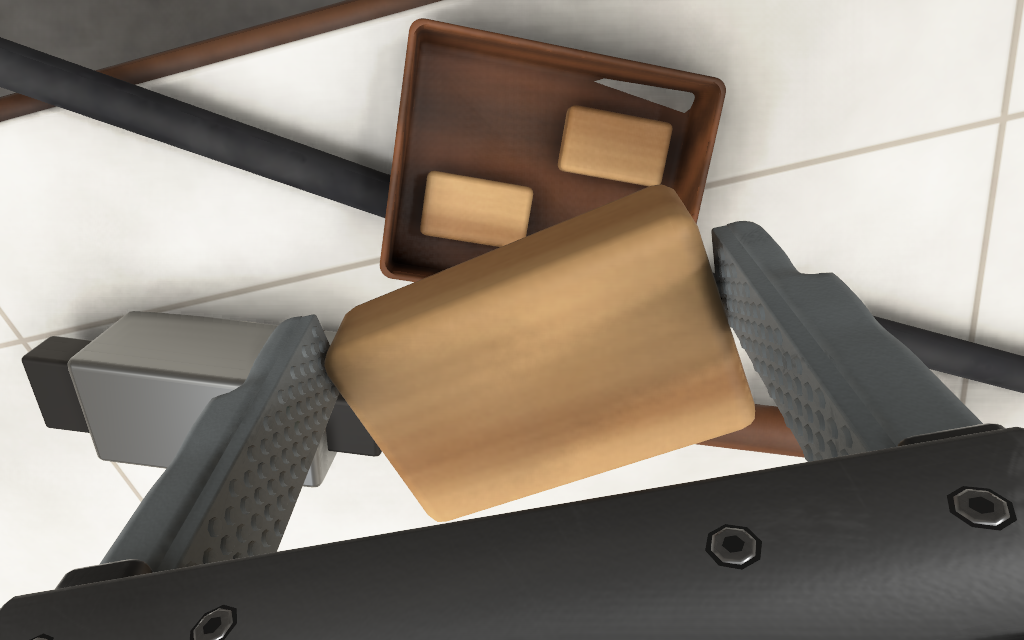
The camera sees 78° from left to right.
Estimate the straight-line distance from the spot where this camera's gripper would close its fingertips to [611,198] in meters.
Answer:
0.183

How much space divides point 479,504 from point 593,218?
79mm

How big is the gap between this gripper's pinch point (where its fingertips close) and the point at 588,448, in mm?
39

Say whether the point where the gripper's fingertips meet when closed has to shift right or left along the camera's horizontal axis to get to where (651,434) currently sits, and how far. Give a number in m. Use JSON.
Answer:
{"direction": "right", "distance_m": 0.033}

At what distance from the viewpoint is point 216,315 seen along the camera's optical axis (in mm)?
372

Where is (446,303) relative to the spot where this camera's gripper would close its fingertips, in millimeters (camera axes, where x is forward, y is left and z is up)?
(-11, 15, 1)

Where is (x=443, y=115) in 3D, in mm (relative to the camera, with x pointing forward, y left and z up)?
(302, 32, 97)

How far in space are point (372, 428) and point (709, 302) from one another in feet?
0.274

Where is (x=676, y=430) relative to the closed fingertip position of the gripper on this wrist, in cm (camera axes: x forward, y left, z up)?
(0.0, -3.9, -2.9)

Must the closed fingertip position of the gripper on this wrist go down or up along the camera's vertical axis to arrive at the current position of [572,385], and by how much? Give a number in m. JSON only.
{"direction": "down", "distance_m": 0.018}

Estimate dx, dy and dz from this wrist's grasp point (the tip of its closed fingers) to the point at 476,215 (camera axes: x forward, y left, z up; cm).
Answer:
(14.5, 1.7, 4.6)

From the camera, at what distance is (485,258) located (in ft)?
0.503

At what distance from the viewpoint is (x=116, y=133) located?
12.54 inches

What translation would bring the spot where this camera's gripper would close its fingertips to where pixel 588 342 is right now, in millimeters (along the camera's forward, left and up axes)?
(-12, -16, -8)

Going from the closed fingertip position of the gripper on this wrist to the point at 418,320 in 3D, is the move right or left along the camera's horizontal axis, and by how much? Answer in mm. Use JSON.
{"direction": "left", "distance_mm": 22}

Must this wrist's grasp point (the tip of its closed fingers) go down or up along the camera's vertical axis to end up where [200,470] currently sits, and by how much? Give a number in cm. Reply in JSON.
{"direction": "down", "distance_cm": 2.8}

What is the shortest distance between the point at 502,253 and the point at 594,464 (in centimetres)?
5.7

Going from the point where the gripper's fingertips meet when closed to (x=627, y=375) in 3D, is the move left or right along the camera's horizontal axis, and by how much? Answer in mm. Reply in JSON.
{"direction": "right", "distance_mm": 25}

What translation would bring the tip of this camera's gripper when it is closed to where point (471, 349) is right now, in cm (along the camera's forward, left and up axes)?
(-1.1, 1.0, -1.0)

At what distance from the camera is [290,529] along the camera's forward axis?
18.21 inches
